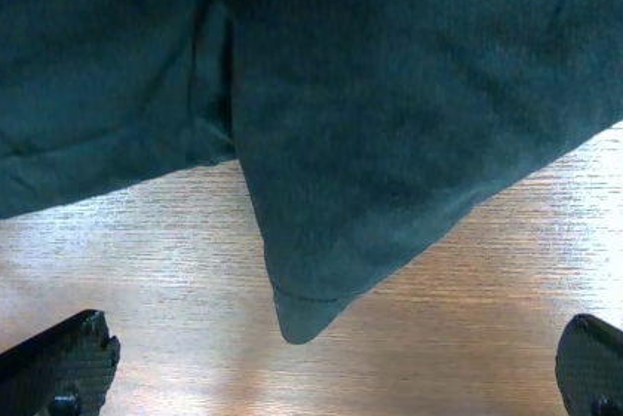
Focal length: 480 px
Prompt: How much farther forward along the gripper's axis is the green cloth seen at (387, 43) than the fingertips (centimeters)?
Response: 7.7 cm in the pointing direction.

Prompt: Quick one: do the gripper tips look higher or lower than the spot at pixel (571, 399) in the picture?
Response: The gripper tips are higher in the picture.

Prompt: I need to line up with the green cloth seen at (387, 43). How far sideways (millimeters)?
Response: It comes to 16 mm right.

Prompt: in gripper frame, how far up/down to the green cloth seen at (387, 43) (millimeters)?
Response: Go 42 mm up.

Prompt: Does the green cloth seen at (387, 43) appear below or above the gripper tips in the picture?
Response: In the picture, the green cloth seen at (387, 43) is above the gripper tips.

